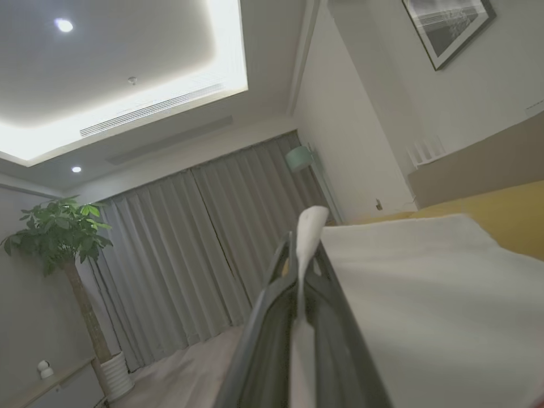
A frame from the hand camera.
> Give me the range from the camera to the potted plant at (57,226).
Around 2.61 meters.
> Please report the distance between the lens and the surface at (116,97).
Around 2.65 meters.
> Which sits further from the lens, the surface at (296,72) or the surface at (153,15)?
The surface at (296,72).
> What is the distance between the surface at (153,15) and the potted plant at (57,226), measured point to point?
Around 1.97 meters.
